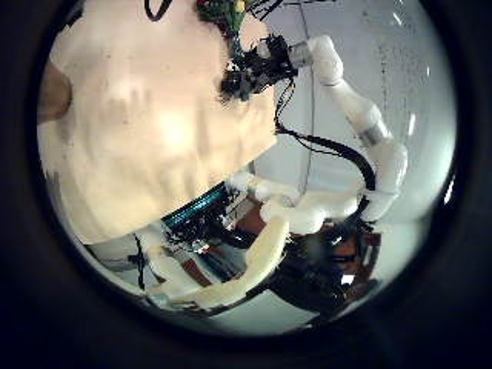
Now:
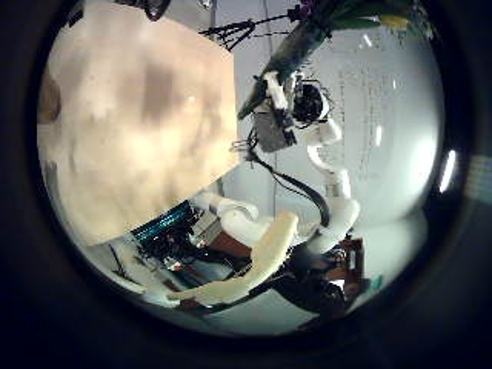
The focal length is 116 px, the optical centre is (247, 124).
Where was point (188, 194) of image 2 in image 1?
[224, 176]
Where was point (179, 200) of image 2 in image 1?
[214, 183]
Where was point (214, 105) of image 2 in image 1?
hidden
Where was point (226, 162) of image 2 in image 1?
[262, 141]
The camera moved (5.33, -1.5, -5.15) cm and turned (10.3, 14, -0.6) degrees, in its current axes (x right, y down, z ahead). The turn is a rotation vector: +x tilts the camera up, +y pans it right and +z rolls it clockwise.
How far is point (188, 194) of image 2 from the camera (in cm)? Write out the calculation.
Same point in image 1: (224, 176)
Lens distortion: too large to triangulate
Depth ≈ 42.9 cm
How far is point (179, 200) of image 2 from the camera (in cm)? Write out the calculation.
Same point in image 1: (214, 183)
Lens distortion: too large to triangulate
Depth ≈ 38.3 cm
